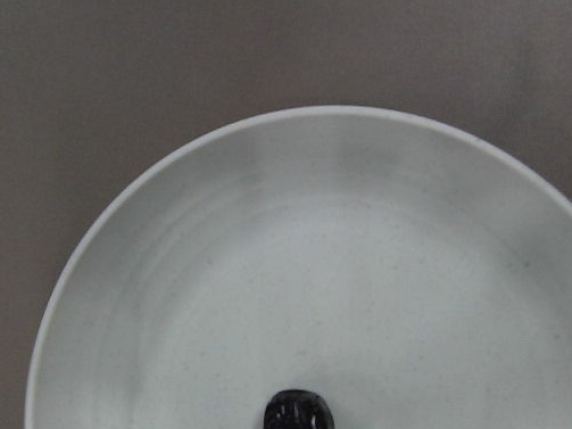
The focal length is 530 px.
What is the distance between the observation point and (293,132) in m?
0.172

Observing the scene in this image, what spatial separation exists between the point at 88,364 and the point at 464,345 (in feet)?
0.422

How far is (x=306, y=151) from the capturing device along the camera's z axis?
0.581ft

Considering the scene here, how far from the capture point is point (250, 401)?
18.6 cm

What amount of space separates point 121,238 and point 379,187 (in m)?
0.089

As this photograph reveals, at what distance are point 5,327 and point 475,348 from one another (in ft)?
0.581

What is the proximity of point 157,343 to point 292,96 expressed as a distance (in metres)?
0.104

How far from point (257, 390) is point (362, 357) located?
3.9cm

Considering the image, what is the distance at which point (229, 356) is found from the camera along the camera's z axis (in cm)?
18.8

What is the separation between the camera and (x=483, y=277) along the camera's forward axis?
0.581 ft

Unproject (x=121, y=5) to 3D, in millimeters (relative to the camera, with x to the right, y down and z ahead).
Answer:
(-67, -85, 214)

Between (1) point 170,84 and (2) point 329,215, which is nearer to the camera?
(2) point 329,215

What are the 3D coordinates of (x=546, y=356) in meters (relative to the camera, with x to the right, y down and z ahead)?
(0.084, 0.046, 0.170)

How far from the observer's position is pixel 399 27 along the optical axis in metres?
0.199

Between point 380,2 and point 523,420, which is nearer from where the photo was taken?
point 523,420

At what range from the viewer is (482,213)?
0.172m

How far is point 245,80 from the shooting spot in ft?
0.671

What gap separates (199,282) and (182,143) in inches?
2.18

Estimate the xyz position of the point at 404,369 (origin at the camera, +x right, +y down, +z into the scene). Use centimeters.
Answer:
(4.0, 5.3, 18.0)

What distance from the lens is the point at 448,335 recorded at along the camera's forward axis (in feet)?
0.587
